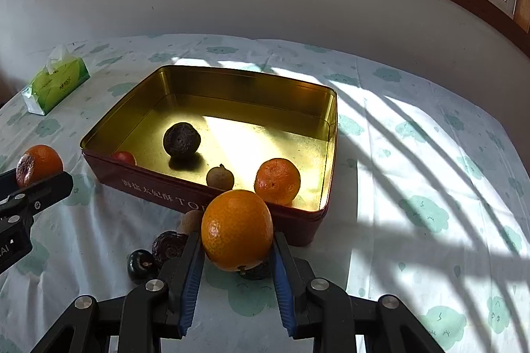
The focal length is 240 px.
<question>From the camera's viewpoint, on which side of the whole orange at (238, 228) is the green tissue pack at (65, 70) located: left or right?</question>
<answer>left</answer>
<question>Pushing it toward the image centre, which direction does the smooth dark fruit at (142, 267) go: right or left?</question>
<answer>right</answer>
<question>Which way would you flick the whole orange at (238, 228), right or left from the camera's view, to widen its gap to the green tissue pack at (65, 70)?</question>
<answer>right</answer>
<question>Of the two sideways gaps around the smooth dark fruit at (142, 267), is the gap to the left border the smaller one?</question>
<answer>yes</answer>
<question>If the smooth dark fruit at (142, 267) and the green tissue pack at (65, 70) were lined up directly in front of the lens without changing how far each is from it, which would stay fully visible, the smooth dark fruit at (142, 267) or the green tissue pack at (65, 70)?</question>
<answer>the smooth dark fruit</answer>
